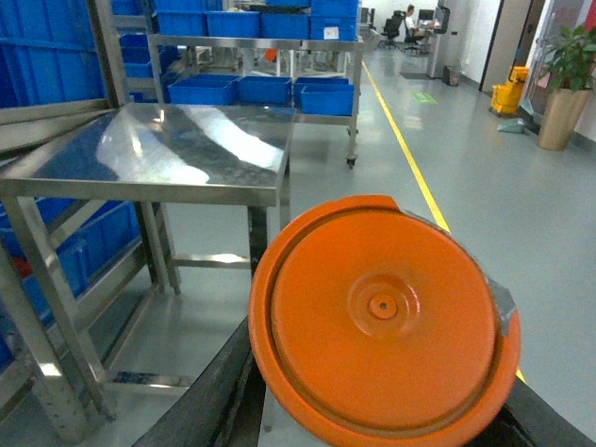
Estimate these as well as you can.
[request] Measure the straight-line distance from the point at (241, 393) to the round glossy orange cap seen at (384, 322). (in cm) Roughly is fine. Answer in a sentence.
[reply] They're about 3 cm apart.
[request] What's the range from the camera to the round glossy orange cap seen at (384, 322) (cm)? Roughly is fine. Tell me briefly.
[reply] Close to 7 cm.
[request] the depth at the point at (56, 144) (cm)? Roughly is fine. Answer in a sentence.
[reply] The camera is 86 cm from the point at (56, 144).
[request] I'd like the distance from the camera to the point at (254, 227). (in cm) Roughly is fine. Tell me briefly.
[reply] Somewhere near 73 cm.
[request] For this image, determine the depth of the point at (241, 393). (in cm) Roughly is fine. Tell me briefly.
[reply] 7 cm.
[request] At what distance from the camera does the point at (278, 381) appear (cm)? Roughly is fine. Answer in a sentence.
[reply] The depth is 6 cm.
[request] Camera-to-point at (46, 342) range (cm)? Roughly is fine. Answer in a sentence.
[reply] I'd estimate 87 cm.
